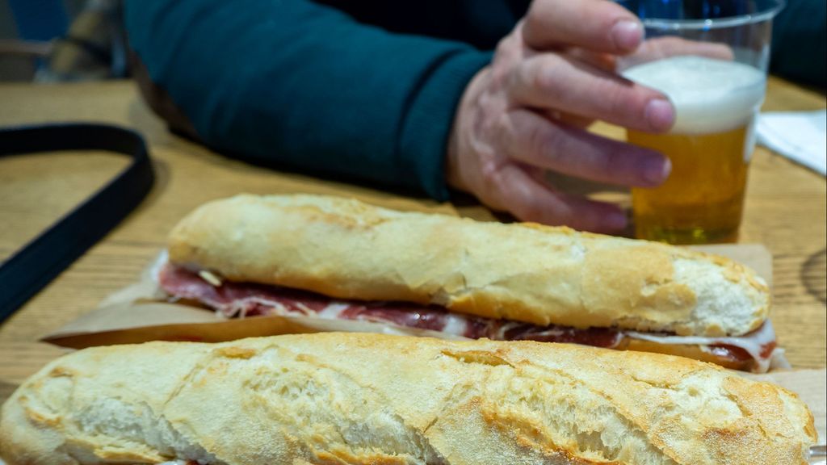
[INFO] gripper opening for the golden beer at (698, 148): 6.2 centimeters
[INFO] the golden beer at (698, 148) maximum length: 9.5 centimeters
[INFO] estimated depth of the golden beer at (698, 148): 51.4 centimeters
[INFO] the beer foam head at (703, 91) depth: 49.7 centimeters
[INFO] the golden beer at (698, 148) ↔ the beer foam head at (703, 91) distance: 3.2 centimeters
